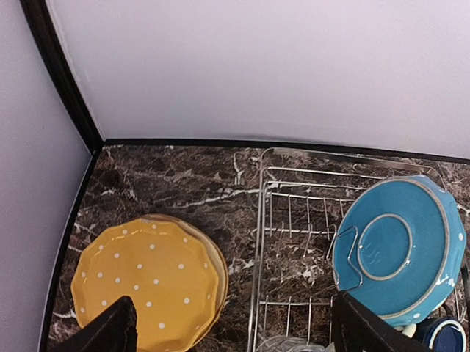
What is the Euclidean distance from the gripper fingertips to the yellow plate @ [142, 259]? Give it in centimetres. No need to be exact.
26 centimetres

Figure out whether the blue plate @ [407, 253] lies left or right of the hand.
right

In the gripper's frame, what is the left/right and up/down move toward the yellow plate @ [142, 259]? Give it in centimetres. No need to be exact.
left 12 centimetres, down 15 centimetres

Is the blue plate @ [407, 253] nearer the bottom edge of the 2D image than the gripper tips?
no

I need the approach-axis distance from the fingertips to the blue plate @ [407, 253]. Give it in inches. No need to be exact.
4 inches

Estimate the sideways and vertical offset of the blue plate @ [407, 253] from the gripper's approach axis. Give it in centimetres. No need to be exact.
right 19 centimetres, down 8 centimetres

